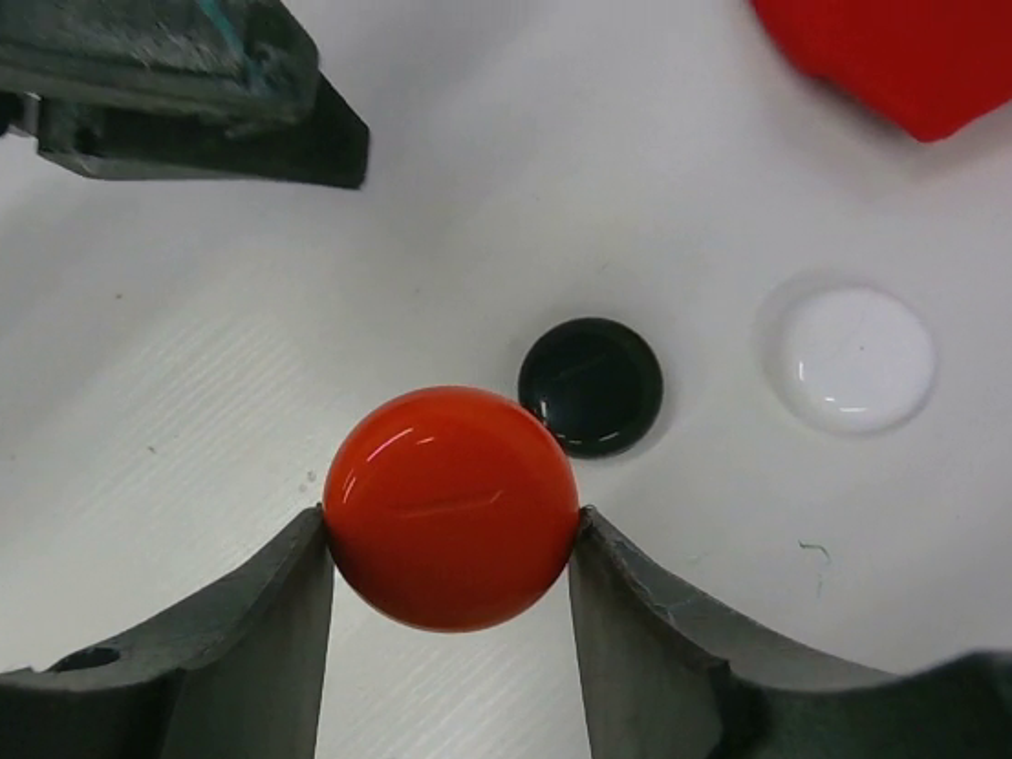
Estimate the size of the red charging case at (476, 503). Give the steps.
Actual span: about 4.6 cm
Edges: (330, 538), (574, 480)
Span in the image = sqrt((574 - 330)^2 + (538 - 480)^2) = 251 px
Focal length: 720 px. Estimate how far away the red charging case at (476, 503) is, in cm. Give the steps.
Distance from the camera = focal length * actual span / span in the image = 720 * 4.6 / 251 = 13.2 cm
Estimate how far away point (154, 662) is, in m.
0.07
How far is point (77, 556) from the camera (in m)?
0.28
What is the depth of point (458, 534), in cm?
12.8
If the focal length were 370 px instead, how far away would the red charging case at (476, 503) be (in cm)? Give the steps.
Distance from the camera = focal length * actual span / span in the image = 370 * 4.6 / 251 = 6.8 cm
